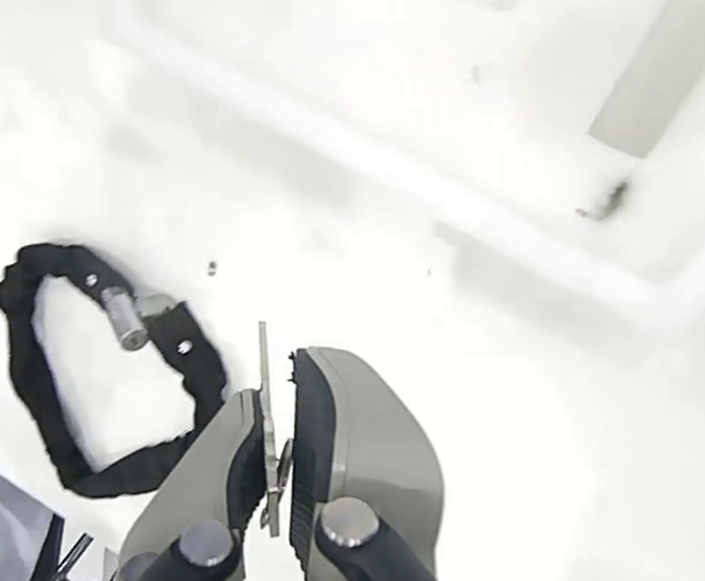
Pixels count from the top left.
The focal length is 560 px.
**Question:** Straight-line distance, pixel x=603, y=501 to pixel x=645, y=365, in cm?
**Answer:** 7.6 cm

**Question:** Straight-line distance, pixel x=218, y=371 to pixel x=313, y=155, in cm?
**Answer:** 14.4 cm

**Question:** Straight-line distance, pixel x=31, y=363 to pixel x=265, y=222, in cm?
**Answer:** 23.3 cm

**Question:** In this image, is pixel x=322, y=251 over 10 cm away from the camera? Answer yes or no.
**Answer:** yes

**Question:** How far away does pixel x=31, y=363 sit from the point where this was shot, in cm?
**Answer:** 40.5 cm

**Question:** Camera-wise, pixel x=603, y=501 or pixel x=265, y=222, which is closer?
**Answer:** pixel x=603, y=501

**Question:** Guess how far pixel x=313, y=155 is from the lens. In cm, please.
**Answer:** 31.0 cm

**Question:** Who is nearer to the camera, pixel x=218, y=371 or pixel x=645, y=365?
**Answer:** pixel x=645, y=365

